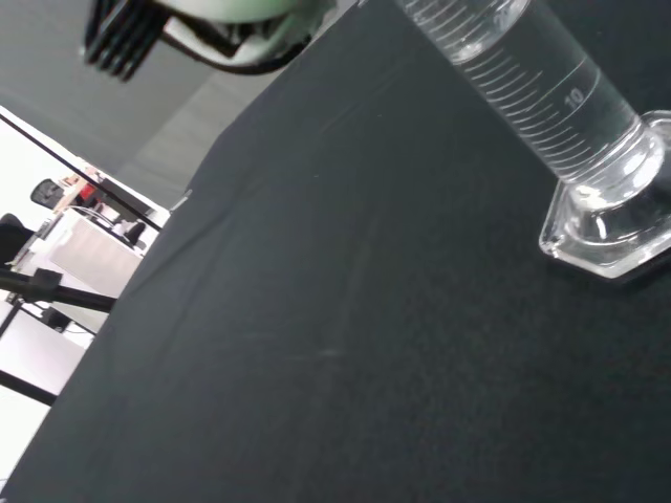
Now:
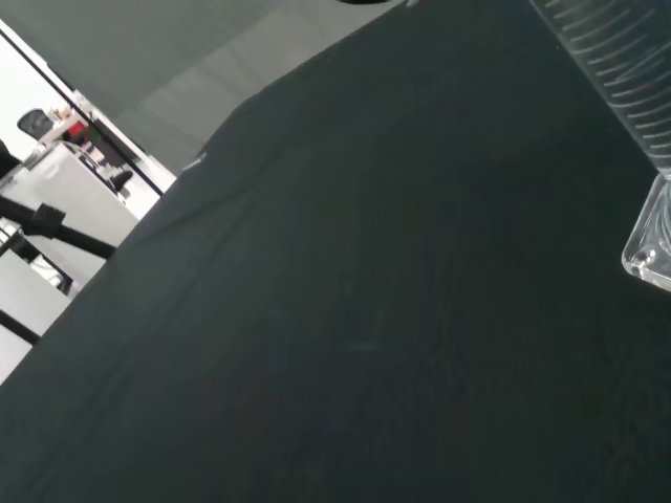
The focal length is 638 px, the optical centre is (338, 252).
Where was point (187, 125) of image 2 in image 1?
[186, 167]
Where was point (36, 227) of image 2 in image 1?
[34, 294]
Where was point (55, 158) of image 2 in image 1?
[66, 224]
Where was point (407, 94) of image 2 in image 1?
[363, 92]
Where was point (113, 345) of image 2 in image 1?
[114, 397]
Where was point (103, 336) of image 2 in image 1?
[105, 391]
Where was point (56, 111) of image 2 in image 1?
[65, 178]
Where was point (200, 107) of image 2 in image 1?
[195, 147]
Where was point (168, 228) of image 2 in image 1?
[160, 271]
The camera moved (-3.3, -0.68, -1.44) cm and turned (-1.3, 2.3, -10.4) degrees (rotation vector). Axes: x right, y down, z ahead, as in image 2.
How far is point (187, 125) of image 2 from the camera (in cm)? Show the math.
Same point in image 1: (186, 167)
Lens distortion: small
Without the rotation = (186, 167) rotated by (1.3, -2.3, 10.4) degrees = (178, 123)
Shift in x = 178 − 187 = -9 px, too small to triangulate
Estimated depth ≈ 236.9 cm
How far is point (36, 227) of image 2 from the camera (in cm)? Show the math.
Same point in image 1: (34, 294)
Lens distortion: small
Without the rotation = (34, 294) rotated by (1.3, -2.3, 10.4) degrees = (1, 221)
Shift in x = 1 − 36 = -35 px
Pixels from centre = 1 − 338 = -337 px
Depth = (focal length × move right − pixels from centre × move ahead) ÷ shift = (638 × (-3.3) − (-337) × (-1.44)) ÷ (-35) = (-2105.4 − 485.28) ÷ (-35) = -2590.68 ÷ (-35) = 74.0 cm
